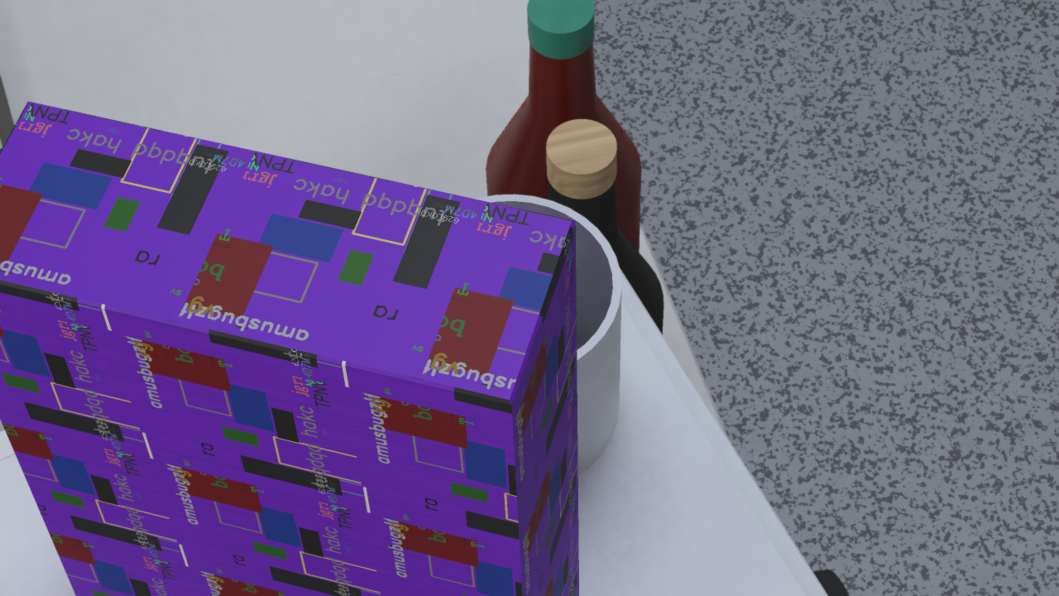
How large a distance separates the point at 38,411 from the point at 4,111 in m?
0.722

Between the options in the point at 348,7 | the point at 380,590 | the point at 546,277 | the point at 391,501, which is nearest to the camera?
the point at 546,277

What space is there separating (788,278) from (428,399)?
1.539m

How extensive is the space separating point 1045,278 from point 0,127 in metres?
1.115

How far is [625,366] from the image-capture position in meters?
0.810

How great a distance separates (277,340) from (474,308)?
2.02 inches

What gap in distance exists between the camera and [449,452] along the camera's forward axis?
570mm

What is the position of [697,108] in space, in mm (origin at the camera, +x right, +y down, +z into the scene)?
(171, -192, 2187)

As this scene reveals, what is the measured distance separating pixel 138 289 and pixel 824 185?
1617 millimetres

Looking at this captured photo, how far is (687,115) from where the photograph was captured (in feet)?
7.161

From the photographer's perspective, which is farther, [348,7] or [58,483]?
[348,7]

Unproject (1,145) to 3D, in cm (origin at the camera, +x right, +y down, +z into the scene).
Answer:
(-31.5, -9.1, 128.6)

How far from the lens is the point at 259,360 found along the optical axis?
0.559 meters

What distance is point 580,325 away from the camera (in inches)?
31.69

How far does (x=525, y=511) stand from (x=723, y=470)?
198 millimetres

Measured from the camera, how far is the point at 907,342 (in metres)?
2.019

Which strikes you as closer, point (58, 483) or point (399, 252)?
point (399, 252)

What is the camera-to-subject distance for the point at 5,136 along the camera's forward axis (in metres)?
1.293

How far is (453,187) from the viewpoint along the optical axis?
1281mm

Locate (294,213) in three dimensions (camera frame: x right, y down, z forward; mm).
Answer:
(-63, -22, 576)

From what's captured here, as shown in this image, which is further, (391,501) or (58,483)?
(58,483)

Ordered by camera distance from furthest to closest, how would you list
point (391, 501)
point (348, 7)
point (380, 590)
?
point (348, 7), point (380, 590), point (391, 501)

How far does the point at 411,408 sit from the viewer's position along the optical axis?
0.556 metres
